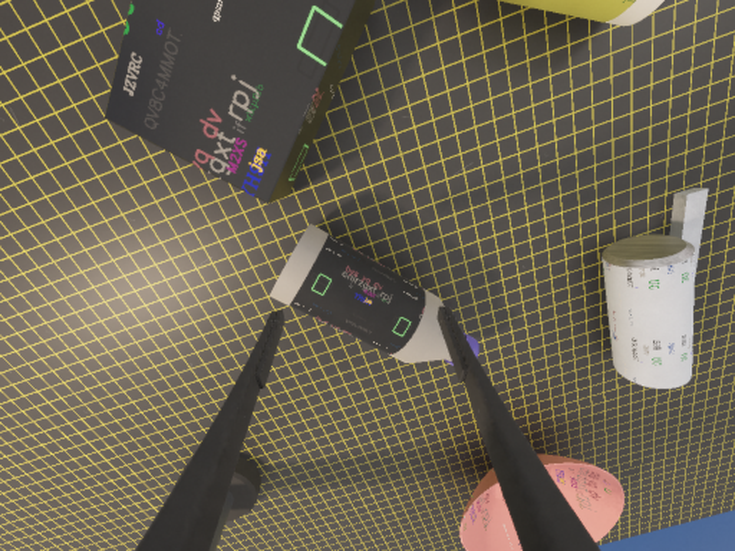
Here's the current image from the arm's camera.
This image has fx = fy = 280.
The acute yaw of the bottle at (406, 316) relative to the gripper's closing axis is 32°.
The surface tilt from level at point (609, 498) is 51°.
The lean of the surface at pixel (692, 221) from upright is 90°.
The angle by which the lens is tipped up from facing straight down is 21°.
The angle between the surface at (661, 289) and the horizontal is 26°.
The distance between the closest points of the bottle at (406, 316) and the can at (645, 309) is 5 in.
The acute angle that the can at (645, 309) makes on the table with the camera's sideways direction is 68°.
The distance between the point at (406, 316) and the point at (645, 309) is 8 in.
